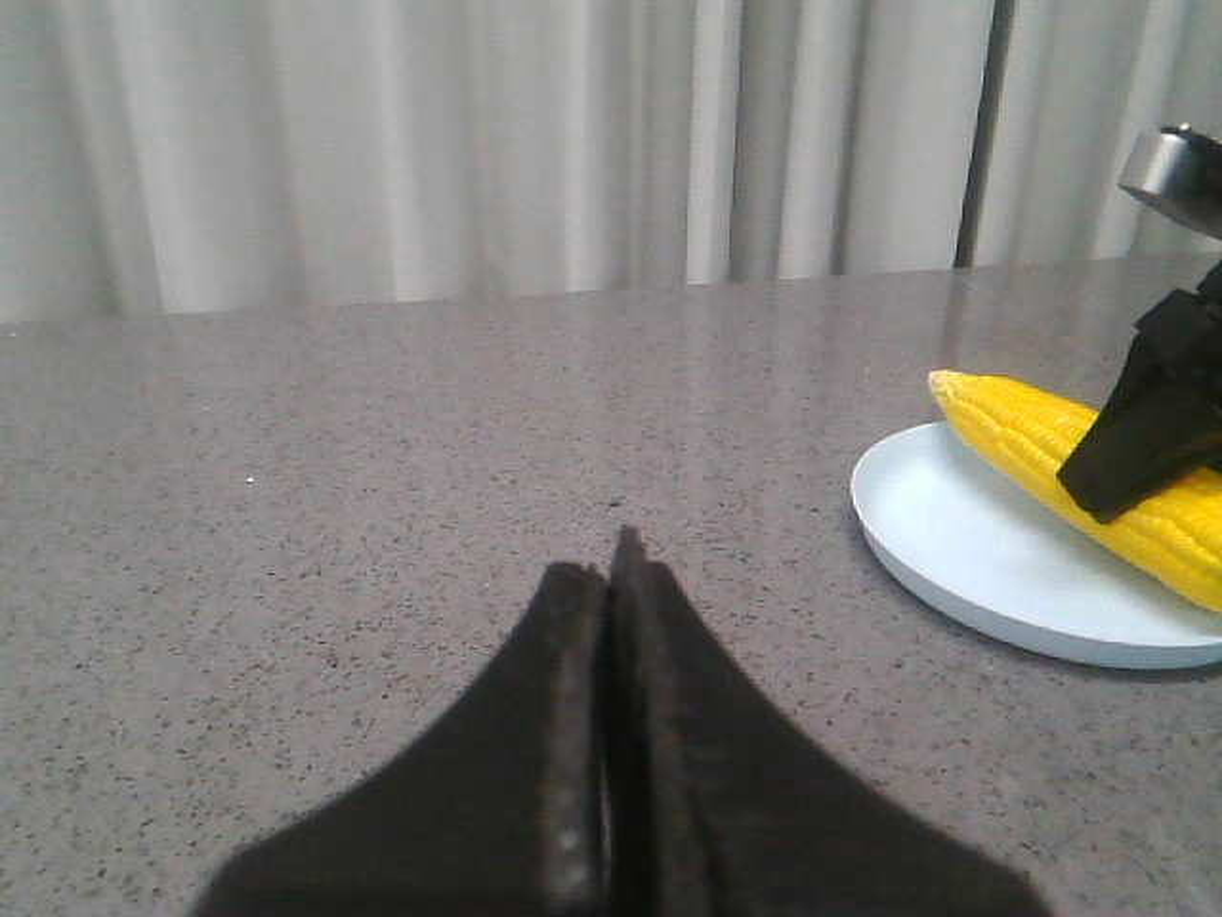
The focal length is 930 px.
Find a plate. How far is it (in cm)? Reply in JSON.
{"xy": [951, 526], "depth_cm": 43.4}
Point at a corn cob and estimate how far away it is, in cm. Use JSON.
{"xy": [1024, 430], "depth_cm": 42.5}
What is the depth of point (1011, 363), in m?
0.622
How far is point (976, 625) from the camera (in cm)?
36.5
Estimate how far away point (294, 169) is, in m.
0.723
